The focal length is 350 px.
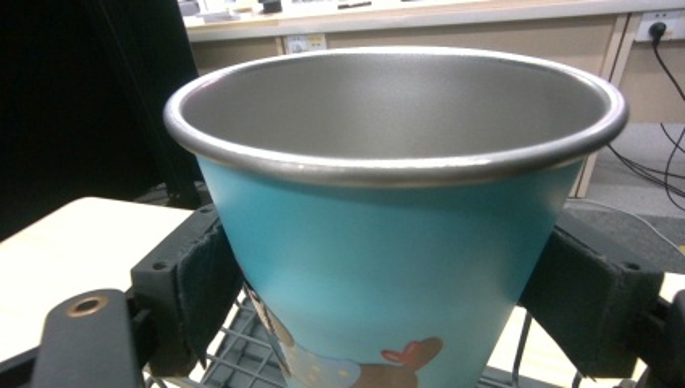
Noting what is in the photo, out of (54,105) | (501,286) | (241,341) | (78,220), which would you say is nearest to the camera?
(501,286)

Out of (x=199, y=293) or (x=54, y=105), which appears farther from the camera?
(x=54, y=105)

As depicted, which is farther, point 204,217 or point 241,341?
point 241,341

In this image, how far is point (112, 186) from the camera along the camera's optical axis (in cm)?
131.6

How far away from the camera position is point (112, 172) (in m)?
1.31

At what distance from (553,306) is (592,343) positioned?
11 millimetres

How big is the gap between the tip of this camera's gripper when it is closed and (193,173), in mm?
1513

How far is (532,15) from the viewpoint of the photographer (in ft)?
3.61

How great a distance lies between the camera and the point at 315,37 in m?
1.35

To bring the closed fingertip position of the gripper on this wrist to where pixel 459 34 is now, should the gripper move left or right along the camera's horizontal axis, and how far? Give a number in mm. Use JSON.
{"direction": "right", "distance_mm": 403}

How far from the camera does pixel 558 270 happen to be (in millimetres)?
77

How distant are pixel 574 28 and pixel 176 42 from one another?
1.31 metres

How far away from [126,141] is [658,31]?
1.84 meters

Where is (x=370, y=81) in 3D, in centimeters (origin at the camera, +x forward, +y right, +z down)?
(11.0, 0.9, -3.6)

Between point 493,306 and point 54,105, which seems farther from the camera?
point 54,105

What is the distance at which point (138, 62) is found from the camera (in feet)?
4.02

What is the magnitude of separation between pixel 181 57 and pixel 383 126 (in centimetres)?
132.7

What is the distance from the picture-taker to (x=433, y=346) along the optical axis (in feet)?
0.21

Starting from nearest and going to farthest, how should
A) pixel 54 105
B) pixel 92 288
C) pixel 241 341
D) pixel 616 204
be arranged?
pixel 241 341
pixel 92 288
pixel 54 105
pixel 616 204

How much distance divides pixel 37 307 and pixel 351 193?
1.392 ft

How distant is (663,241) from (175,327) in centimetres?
160.5

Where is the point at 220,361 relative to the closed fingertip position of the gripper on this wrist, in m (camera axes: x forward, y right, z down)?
(0.099, -0.082, 0.092)

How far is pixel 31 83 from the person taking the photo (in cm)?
101.8

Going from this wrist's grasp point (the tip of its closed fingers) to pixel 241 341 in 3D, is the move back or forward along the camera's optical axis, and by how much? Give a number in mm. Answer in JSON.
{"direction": "forward", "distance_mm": 121}

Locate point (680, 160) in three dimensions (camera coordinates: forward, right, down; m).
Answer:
(1.569, 1.530, -0.154)

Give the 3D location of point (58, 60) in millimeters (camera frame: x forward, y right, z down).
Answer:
(1086, -881, -420)

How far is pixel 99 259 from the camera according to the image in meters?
0.38
